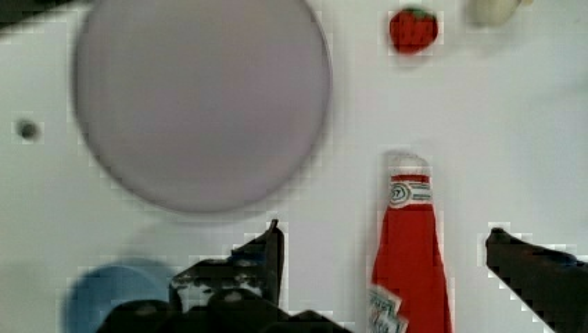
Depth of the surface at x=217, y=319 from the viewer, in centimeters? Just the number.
9.8
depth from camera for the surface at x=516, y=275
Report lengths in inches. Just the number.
5.9
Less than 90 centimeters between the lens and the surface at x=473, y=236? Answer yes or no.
Yes.
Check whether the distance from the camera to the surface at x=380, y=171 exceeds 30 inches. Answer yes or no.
No.
